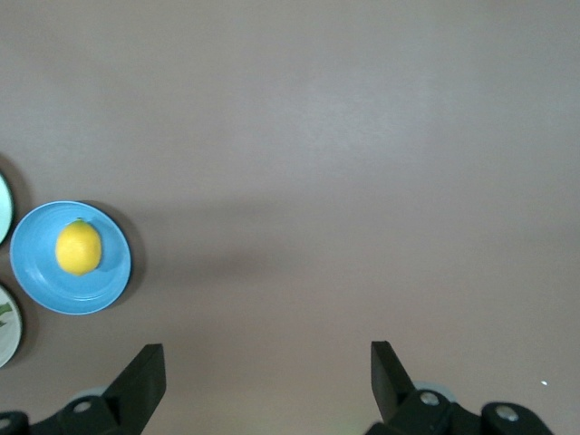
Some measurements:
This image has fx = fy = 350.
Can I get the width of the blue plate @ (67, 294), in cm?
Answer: 19.2 cm
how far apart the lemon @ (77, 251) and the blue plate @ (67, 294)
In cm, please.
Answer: 11.9 cm
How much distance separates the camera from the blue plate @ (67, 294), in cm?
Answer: 60.6 cm
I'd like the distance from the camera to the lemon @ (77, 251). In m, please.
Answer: 0.541 m
